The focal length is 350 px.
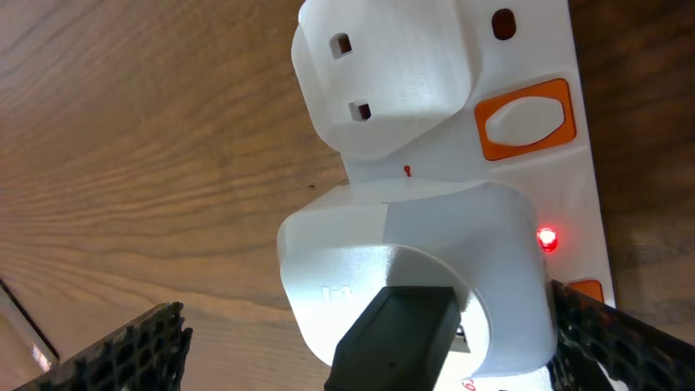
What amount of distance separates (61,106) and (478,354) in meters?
0.286

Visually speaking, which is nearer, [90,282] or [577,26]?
[577,26]

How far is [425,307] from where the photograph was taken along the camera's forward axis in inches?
2.58

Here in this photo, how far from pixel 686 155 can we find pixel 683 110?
0.012m

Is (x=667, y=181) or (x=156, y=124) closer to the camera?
(x=667, y=181)

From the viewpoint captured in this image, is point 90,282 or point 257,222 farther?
point 90,282

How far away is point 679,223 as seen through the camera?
0.096m

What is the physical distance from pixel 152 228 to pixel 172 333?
0.167m

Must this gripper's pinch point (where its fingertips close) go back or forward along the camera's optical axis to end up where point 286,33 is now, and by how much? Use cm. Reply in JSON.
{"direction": "forward", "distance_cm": 3.9}

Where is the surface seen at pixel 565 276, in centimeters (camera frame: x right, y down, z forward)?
(6.0, 2.2, 9.4)

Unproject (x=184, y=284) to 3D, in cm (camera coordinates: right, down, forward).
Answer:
(-10.8, 6.1, 23.6)

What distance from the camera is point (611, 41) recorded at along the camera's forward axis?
9.0 centimetres

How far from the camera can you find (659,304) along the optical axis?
0.347ft

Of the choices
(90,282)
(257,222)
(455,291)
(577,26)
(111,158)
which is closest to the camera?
(455,291)

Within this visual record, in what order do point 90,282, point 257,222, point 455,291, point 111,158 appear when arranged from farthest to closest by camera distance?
point 90,282
point 111,158
point 257,222
point 455,291

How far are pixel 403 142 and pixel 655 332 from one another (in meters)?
0.066

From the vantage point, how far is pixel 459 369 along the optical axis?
0.076m

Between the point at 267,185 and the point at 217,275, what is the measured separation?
0.082 m

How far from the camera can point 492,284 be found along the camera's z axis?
6.8 cm

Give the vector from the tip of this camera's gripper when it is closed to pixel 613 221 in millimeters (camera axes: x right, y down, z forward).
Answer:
(80, -27, 9)

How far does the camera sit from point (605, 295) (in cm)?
9.5

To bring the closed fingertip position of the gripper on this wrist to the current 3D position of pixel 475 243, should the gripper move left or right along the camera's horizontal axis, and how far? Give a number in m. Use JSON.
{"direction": "right", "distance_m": 0.026}

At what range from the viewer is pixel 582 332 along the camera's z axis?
73mm

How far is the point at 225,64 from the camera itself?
0.154 metres

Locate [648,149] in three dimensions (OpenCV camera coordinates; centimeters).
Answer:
(8.2, -1.2, 9.3)

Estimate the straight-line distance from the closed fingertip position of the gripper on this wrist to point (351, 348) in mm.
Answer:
36

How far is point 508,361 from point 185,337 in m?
0.080
